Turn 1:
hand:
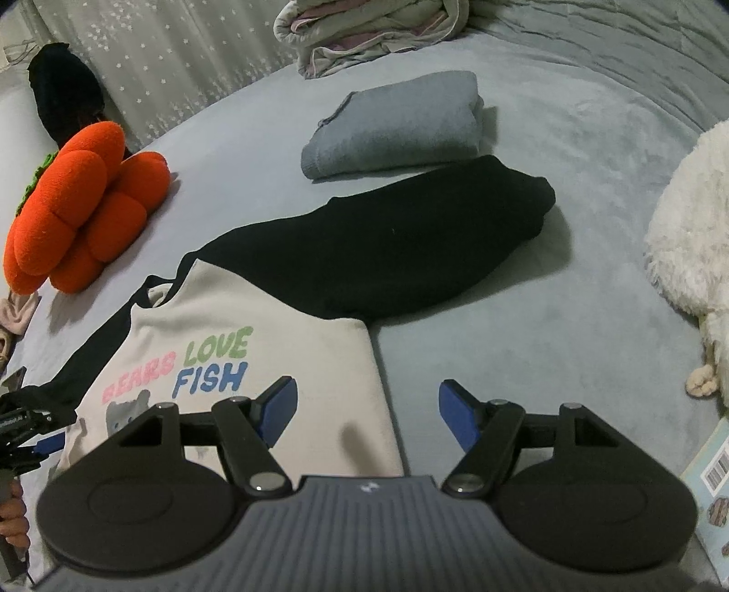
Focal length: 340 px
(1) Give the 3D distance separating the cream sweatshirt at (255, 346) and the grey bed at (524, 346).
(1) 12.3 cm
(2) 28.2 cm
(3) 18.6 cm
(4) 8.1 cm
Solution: (3) 18.6 cm
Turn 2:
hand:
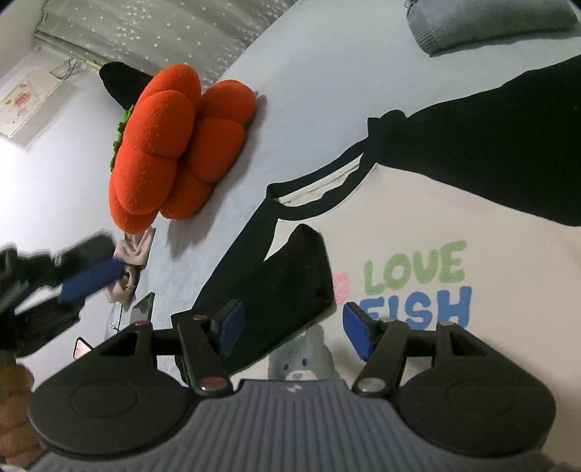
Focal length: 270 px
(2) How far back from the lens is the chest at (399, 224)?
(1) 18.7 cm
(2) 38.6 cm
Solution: (1) 18.7 cm
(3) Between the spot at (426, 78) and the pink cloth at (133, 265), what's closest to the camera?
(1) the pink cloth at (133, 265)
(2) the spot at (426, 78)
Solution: (2) the spot at (426, 78)
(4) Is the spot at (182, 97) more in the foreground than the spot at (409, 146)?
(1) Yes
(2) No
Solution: (2) No
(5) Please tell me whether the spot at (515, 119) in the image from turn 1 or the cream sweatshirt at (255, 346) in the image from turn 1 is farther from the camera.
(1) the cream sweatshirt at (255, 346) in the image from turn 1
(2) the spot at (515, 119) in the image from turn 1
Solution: (2) the spot at (515, 119) in the image from turn 1
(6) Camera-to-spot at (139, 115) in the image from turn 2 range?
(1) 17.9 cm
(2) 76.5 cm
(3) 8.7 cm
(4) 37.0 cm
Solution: (4) 37.0 cm
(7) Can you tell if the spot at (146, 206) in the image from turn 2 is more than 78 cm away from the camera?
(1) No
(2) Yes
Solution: (1) No
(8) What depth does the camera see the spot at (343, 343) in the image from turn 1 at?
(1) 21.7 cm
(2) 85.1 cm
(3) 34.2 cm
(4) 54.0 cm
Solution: (1) 21.7 cm
